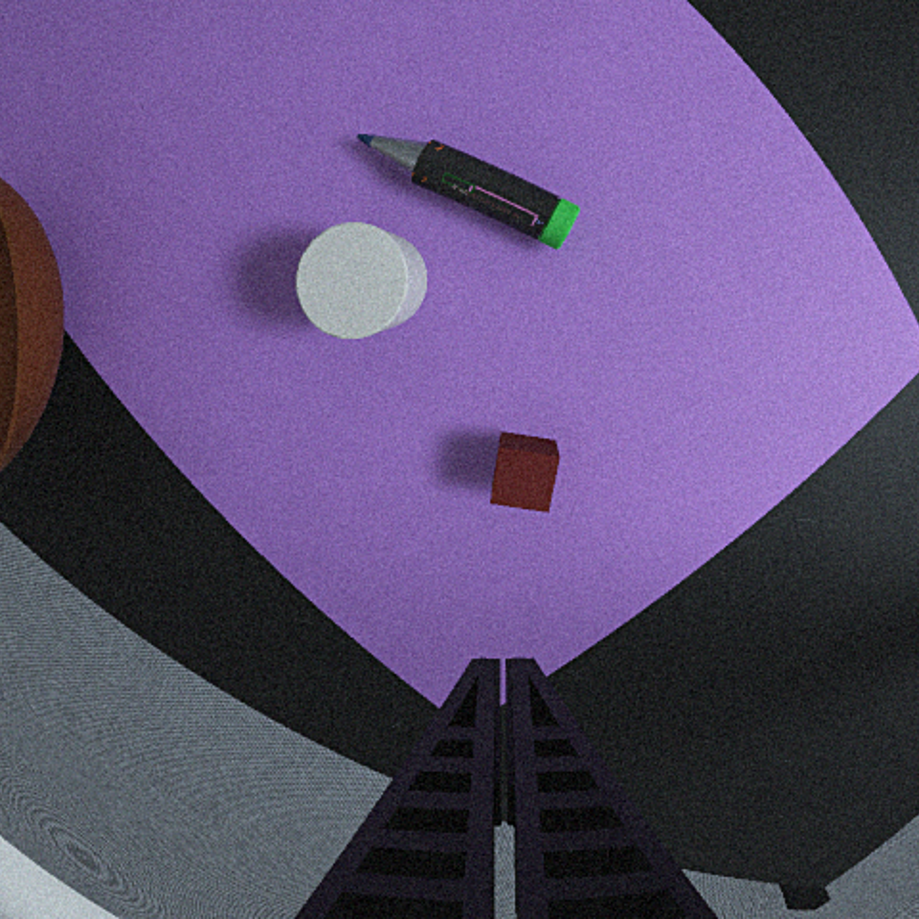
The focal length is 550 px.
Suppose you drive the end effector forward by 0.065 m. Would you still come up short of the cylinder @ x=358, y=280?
Yes.
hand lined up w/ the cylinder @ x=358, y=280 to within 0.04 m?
No.
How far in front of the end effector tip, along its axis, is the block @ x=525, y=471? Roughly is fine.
Roughly 0.11 m.
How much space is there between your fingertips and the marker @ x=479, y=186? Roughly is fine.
The marker @ x=479, y=186 is 0.16 m away.
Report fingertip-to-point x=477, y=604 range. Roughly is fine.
My estimate: 0.15 m.
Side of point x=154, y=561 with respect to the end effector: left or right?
Left!
